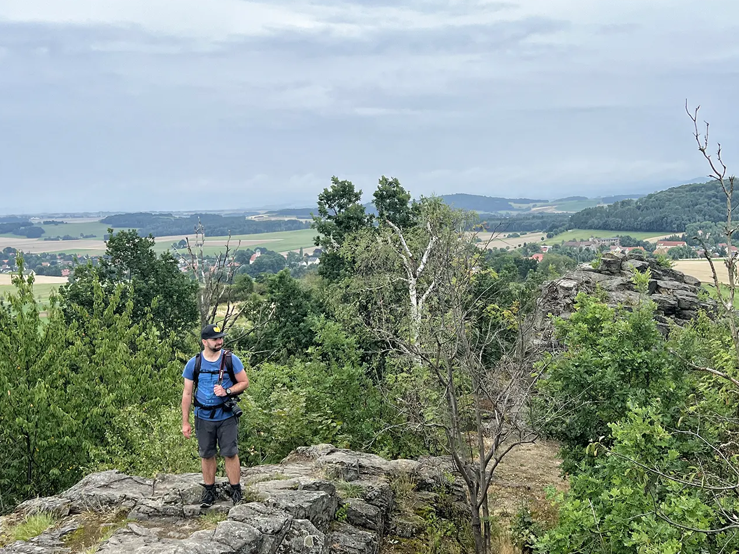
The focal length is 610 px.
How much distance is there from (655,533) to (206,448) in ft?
20.3

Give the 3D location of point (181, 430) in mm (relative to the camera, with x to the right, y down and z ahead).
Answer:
(-3394, 2783, 11352)

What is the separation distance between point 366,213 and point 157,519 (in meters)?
35.4

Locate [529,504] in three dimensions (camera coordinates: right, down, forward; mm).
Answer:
(3888, 5516, 14744)

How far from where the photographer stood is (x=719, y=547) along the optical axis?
7.56 metres

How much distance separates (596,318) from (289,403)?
278 inches

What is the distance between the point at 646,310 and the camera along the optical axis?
37.1ft

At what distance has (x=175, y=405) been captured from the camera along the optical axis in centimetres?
1517

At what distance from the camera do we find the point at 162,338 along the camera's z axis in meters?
34.4

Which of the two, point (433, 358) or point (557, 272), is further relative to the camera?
point (557, 272)

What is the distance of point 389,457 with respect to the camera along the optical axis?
54.1 feet

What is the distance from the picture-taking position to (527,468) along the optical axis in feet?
61.2

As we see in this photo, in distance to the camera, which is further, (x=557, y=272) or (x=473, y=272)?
(x=557, y=272)

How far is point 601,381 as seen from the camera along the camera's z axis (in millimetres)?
11161

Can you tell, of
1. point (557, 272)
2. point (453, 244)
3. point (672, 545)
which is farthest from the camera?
point (557, 272)

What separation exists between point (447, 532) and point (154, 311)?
28.6 m

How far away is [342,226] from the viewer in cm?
4100

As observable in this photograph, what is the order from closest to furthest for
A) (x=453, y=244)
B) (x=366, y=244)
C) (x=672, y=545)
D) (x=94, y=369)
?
(x=672, y=545) < (x=94, y=369) < (x=453, y=244) < (x=366, y=244)

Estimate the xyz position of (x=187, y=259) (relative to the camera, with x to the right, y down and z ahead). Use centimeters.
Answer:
(-841, -81, 2889)

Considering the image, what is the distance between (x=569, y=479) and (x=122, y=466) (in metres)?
8.45

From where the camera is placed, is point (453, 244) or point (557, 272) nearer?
point (453, 244)

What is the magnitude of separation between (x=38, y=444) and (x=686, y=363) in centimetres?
1254

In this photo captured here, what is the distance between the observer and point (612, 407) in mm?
11349
